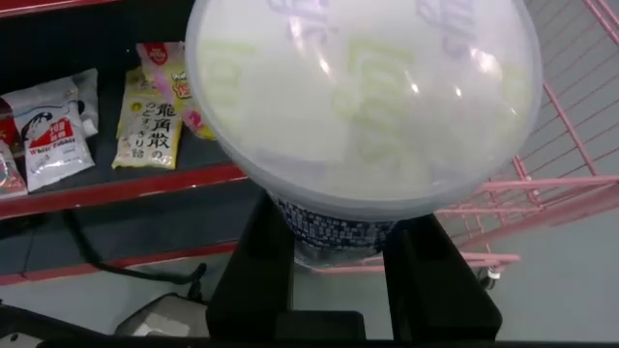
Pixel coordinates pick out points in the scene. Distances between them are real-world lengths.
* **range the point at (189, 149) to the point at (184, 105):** 10.6 cm
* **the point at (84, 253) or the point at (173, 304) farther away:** the point at (84, 253)
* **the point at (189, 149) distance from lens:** 66.6 cm
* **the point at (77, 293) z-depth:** 103.9 cm
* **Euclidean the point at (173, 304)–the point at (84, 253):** 40.5 cm
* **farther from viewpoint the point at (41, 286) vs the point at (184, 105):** the point at (41, 286)
